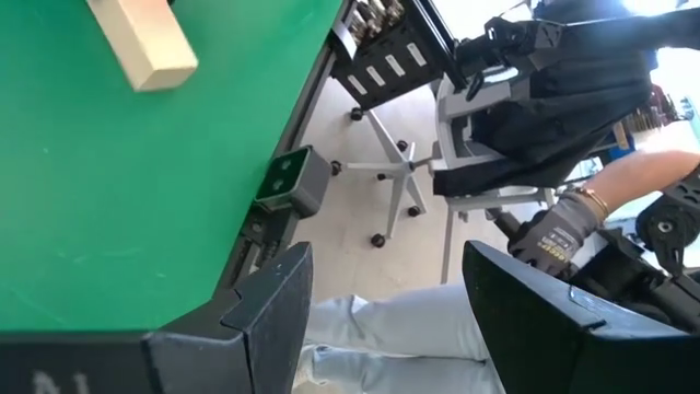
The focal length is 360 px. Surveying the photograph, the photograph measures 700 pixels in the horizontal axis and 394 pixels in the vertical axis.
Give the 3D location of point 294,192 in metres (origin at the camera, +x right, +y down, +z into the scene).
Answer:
(-0.039, -0.005, 0.237)

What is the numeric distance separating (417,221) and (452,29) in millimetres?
1553

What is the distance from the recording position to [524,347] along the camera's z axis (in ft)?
0.241

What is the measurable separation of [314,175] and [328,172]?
0.055ft

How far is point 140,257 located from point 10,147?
79mm

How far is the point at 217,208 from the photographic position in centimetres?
23.9

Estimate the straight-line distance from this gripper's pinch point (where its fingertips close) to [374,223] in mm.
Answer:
1690

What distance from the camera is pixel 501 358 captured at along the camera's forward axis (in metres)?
0.084

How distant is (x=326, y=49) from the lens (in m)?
0.384

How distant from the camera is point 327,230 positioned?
1535 mm

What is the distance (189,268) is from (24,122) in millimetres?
111

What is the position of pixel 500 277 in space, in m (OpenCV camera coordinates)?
(0.034, 0.018, 0.082)

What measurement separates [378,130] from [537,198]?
36.14 inches

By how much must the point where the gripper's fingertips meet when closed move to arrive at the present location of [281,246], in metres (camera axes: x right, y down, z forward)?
(-0.059, 0.013, 0.133)

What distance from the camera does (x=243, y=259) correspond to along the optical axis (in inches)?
9.73

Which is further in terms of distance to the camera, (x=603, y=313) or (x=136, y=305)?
(x=136, y=305)

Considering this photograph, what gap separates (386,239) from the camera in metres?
1.803

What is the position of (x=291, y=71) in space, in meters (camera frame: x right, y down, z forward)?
(-0.056, -0.117, 0.322)

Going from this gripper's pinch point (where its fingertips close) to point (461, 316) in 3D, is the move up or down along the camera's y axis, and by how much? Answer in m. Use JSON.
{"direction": "down", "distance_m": 0.232}

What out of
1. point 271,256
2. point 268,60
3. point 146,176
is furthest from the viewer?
point 268,60

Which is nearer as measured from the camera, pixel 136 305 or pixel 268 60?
pixel 136 305

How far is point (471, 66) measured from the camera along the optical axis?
60.7cm

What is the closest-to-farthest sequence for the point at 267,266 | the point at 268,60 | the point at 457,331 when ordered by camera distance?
1. the point at 267,266
2. the point at 268,60
3. the point at 457,331

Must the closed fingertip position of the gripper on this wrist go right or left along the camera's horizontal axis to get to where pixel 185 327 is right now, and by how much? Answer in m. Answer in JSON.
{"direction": "left", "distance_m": 0.038}

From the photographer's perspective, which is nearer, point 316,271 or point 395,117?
point 316,271

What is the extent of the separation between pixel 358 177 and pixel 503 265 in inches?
66.30

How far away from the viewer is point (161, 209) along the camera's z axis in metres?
0.212
